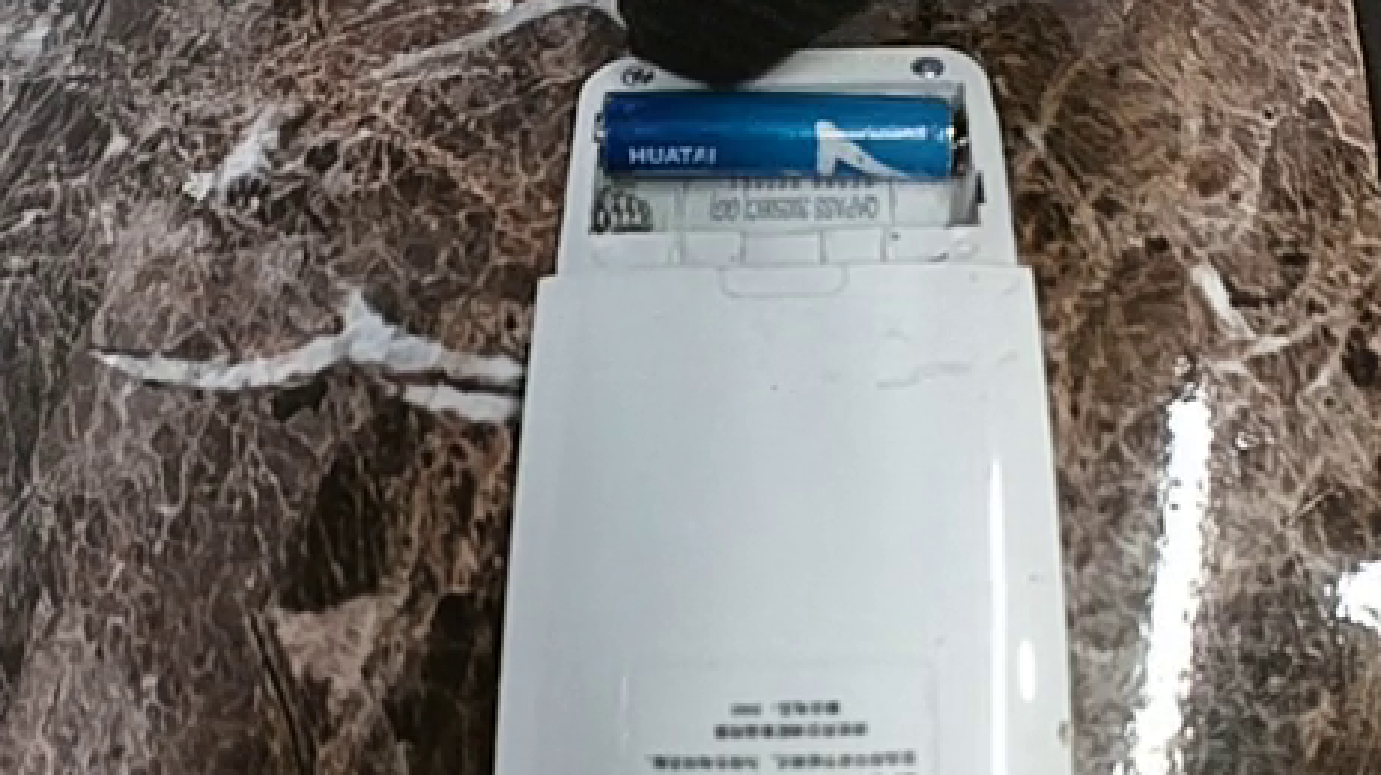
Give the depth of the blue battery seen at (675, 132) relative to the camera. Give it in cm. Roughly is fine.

12 cm.

